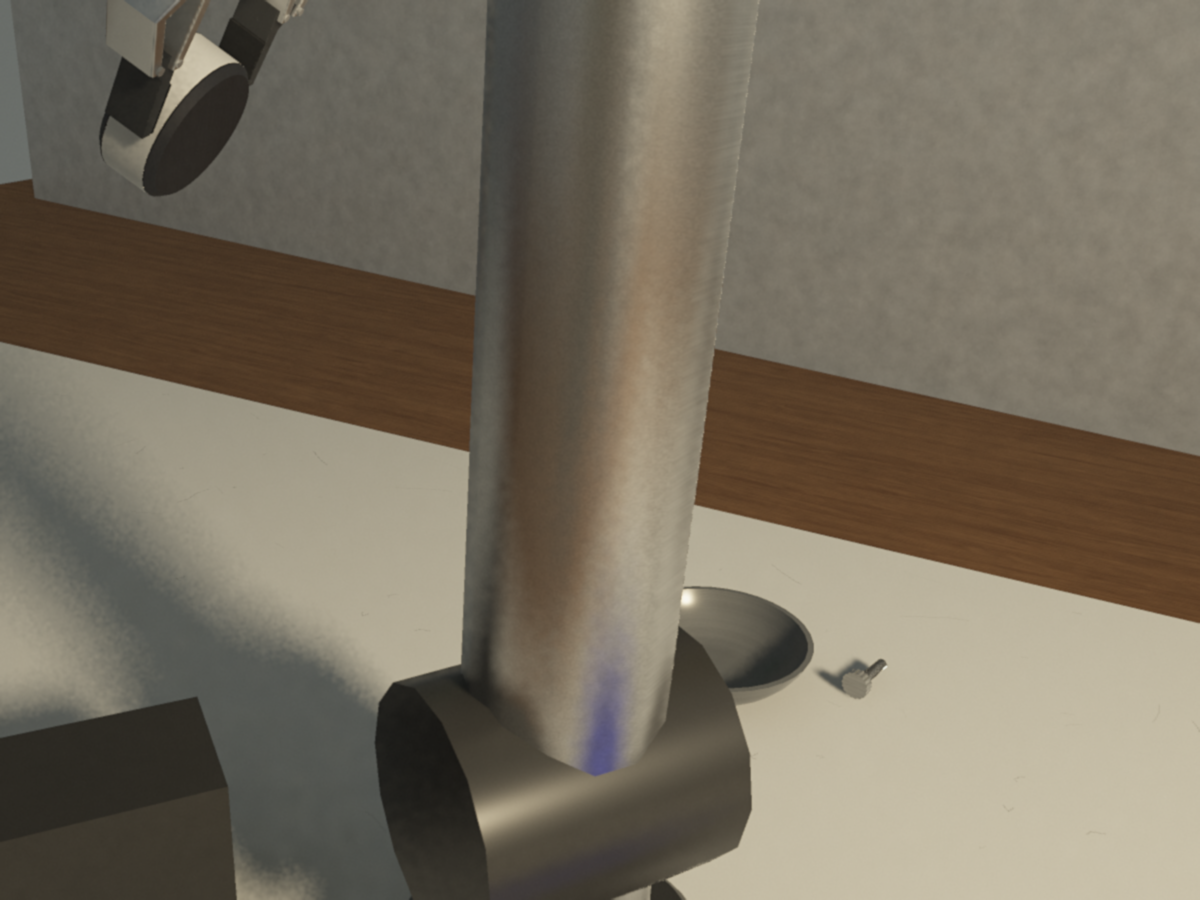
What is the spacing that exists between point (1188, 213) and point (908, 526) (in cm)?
109.7

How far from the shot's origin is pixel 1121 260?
3.009 meters

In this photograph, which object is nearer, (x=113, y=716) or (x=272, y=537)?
(x=113, y=716)

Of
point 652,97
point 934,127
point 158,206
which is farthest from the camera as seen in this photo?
point 158,206

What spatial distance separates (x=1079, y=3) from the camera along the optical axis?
113.53 inches

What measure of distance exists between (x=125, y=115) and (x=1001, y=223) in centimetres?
286.9

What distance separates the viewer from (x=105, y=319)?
11.859 feet

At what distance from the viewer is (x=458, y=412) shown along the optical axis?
10.034 feet

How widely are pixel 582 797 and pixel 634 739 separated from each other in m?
0.022

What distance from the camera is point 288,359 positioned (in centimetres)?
336.7

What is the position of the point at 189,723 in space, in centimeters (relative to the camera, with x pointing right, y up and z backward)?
(-14.7, -9.8, -43.4)

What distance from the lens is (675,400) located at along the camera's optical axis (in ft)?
0.980

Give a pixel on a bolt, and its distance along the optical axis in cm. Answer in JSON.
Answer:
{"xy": [862, 679], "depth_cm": 60.1}

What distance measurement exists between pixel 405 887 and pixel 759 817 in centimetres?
15.3

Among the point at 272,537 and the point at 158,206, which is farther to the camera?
the point at 158,206

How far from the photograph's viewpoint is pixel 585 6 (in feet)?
0.835

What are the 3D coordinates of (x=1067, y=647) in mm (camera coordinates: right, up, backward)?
(257, -109, -665)

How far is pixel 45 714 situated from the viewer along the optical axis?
1.838 ft
